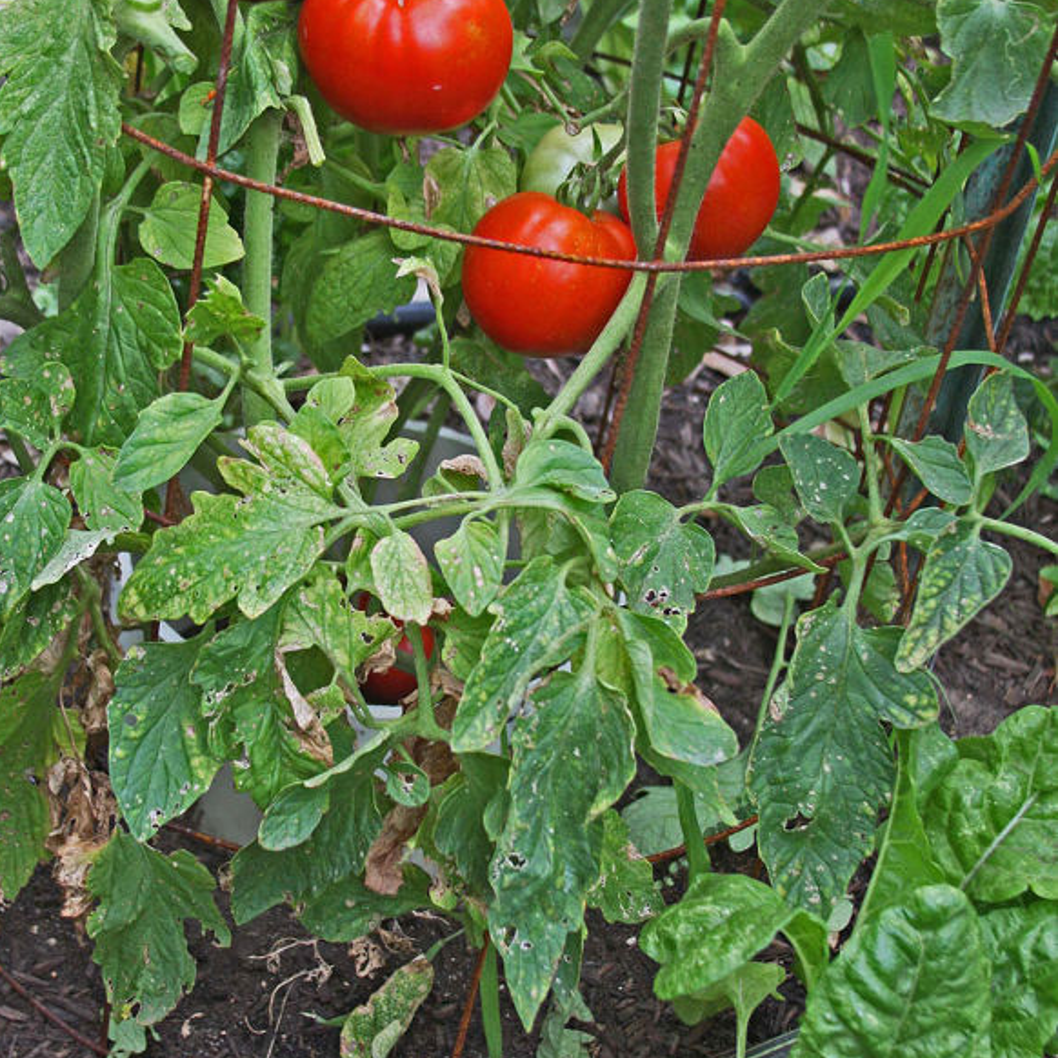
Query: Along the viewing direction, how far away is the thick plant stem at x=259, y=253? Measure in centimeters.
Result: 93.8 centimeters.
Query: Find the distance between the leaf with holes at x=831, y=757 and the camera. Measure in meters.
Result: 0.893 meters.
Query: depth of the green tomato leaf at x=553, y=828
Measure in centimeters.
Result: 83.2 centimeters.
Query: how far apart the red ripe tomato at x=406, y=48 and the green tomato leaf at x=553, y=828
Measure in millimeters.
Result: 271 millimeters.
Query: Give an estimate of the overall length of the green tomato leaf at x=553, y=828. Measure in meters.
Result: 0.111 meters.
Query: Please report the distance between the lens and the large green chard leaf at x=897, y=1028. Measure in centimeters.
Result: 83.7 centimeters.
